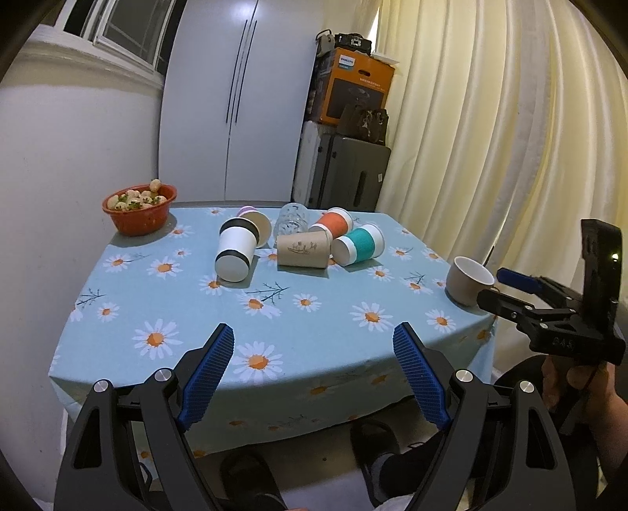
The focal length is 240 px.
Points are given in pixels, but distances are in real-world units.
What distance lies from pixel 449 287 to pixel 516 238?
64.6cm

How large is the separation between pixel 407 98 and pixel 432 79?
0.218 m

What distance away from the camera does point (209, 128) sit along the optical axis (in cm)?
134.9

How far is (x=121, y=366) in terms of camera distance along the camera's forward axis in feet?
0.634

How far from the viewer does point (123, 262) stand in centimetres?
34.4

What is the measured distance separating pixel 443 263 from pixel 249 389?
1.783ft

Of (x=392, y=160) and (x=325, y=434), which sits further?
(x=392, y=160)

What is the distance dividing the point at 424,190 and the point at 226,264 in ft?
3.819

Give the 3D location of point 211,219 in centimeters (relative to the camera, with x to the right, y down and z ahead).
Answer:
(-25.2, -10.6, 54.1)

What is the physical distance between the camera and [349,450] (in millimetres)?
501

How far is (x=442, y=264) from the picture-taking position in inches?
22.17

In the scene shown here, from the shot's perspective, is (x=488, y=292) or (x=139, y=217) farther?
(x=139, y=217)

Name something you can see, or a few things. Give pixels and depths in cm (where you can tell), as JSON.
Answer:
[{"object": "daisy tablecloth", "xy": [314, 315], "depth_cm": 34.4}, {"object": "clear glass", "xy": [293, 218]}, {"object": "beige mug", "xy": [468, 280], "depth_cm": 38.8}]

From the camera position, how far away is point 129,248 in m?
0.381

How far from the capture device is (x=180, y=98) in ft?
3.766

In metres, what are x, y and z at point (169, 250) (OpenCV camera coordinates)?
(-0.279, -0.024, 0.404)

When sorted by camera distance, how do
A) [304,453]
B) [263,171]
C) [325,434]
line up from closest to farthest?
1. [304,453]
2. [325,434]
3. [263,171]

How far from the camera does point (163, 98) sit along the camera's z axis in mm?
1096
